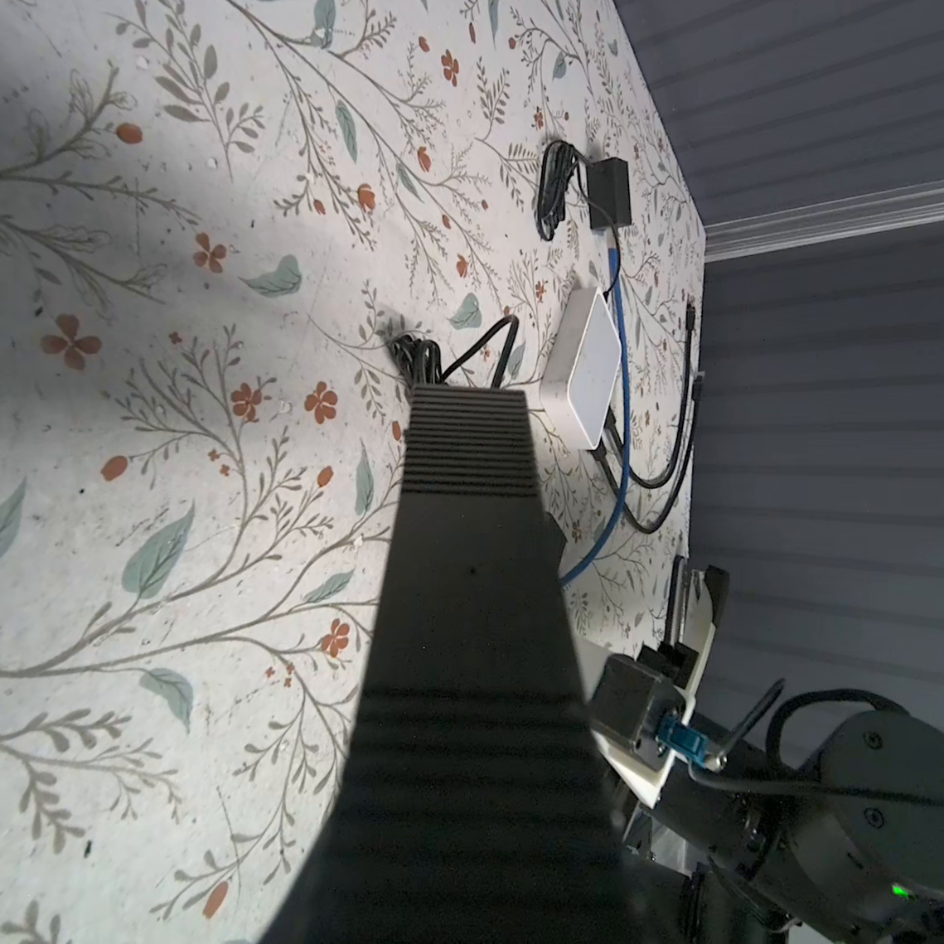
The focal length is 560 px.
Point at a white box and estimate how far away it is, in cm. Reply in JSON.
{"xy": [582, 361], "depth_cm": 40.7}
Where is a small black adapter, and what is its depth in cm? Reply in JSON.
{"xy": [609, 171], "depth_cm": 45.5}
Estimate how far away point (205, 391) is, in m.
0.195
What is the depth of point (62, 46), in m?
0.159
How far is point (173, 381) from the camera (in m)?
0.186
